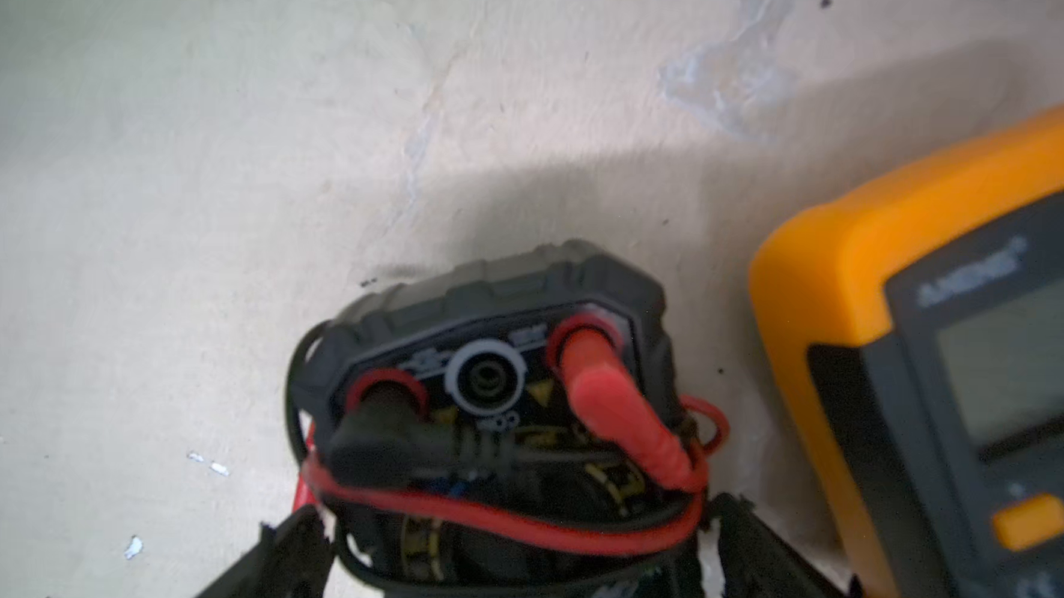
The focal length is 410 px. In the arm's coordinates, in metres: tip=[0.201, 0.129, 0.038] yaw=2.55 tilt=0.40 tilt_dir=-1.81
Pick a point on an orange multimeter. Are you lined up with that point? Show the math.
Orange multimeter: pixel (855, 293)
Spot straight below the gripper: (521, 532)
Gap right in the image ≈ 0.055 m
Gap up in the image ≈ 0.054 m
Image right, in the arm's axes = (cos(yaw), sin(yaw)) = (cos(2.55), sin(2.55)) = (-0.830, 0.558)
Image up, in the arm's axes = (-sin(yaw), cos(yaw)) = (-0.558, -0.830)
Move = gap right * image right + gap up * image up = 0.055 * (-0.830, 0.558) + 0.054 * (-0.558, -0.830) = (-0.076, -0.014) m
Goal = tip + move = (0.201, 0.129) + (-0.076, -0.014) = (0.125, 0.115) m
Distance to move = sqrt((-0.076)^2 + (-0.014)^2) = 0.077 m
Lined up (within 0.02 m)? 0.077 >= 0.02, so no
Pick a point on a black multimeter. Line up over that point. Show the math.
Black multimeter: pixel (498, 344)
Spot straight below the gripper: (521, 532)
Gap right in the image ≈ -0.001 m
Gap up in the image ≈ 0.045 m
Image right, in the arm's axes = (cos(yaw), sin(yaw)) = (cos(2.55), sin(2.55)) = (-0.830, 0.558)
Image up, in the arm's axes = (-sin(yaw), cos(yaw)) = (-0.558, -0.830)
Move = gap right * image right + gap up * image up = -0.001 * (-0.830, 0.558) + 0.045 * (-0.558, -0.830) = (-0.024, -0.038) m
Goal = tip + move = (0.201, 0.129) + (-0.024, -0.038) = (0.177, 0.091) m
Distance to move = sqrt((-0.024)^2 + (-0.038)^2) = 0.045 m
Lined up before the move (within 0.02 m)? 0.045 >= 0.02, so no
